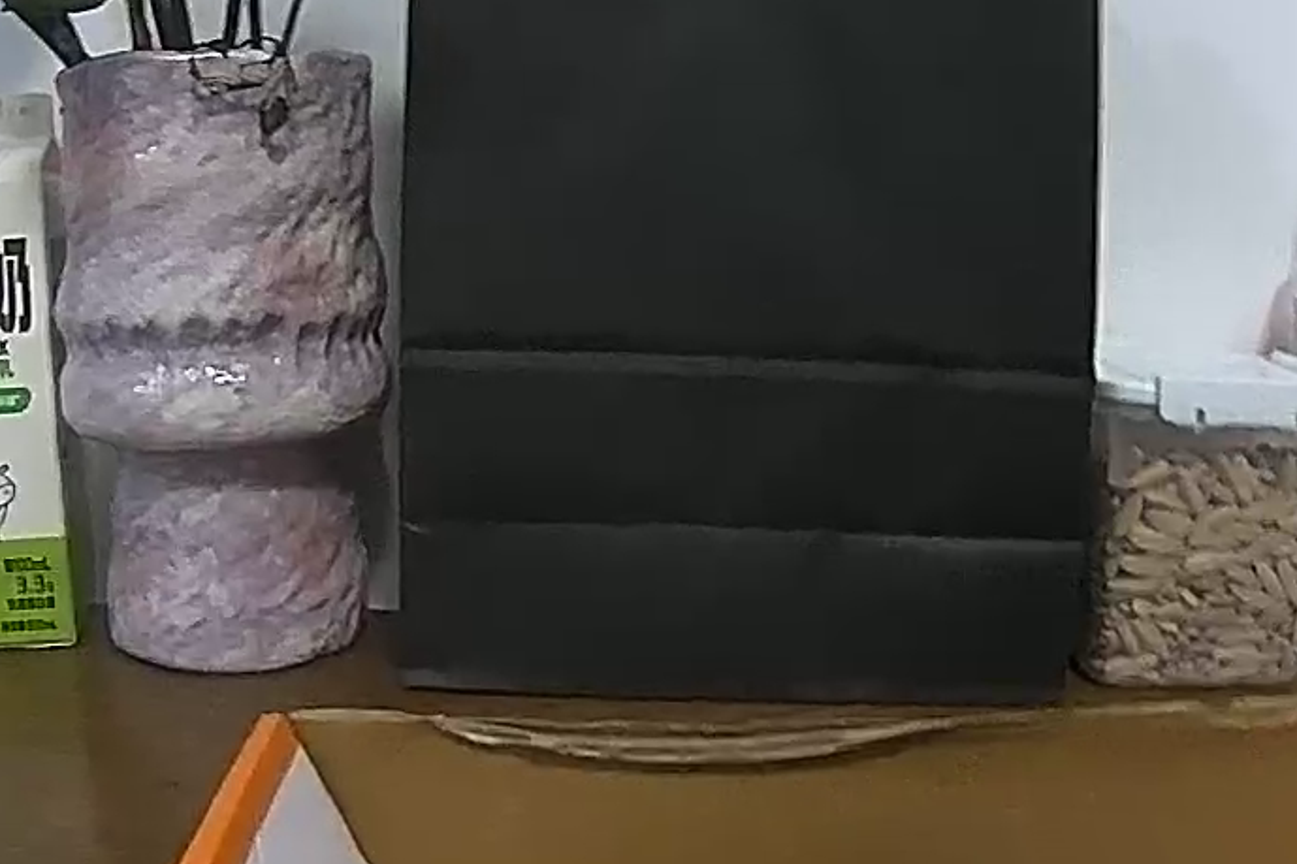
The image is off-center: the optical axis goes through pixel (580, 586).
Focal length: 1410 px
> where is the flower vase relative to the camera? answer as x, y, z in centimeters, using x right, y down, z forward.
(-12.9, -13.7, 49.4)
